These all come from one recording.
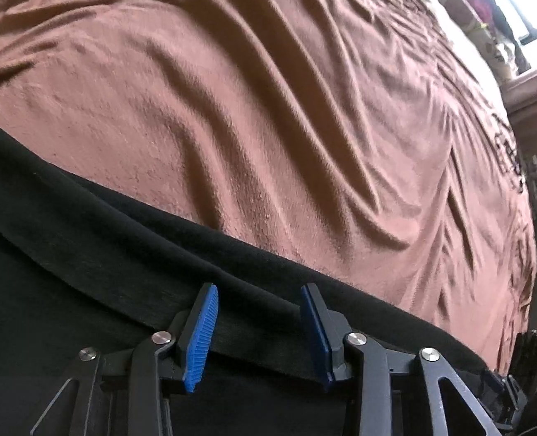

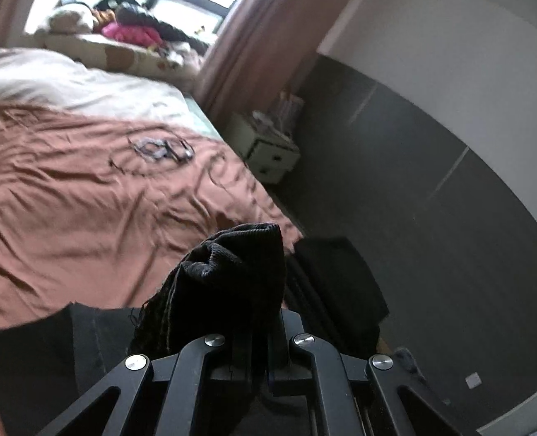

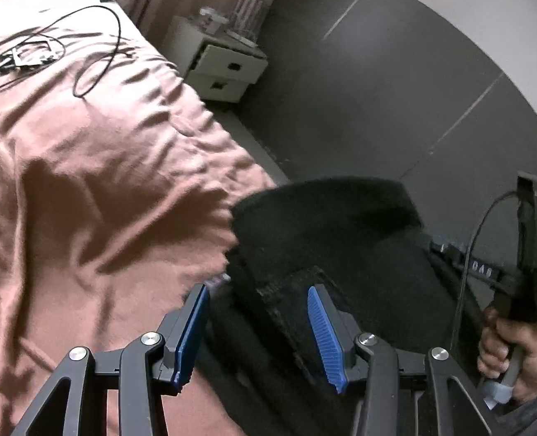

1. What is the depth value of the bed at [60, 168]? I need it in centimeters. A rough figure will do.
16 cm
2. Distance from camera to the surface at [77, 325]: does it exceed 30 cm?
nope
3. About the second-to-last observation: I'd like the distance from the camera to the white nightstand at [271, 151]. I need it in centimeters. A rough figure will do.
159 cm
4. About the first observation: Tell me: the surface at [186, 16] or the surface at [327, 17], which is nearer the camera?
the surface at [186, 16]
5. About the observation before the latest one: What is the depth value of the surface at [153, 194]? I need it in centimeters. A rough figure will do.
57 cm
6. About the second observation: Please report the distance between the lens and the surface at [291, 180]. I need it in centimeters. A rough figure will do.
182 cm
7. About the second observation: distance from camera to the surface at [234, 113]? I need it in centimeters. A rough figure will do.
158 cm
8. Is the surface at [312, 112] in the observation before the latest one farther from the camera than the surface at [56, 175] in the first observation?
yep
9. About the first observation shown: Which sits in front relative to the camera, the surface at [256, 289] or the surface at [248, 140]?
the surface at [256, 289]
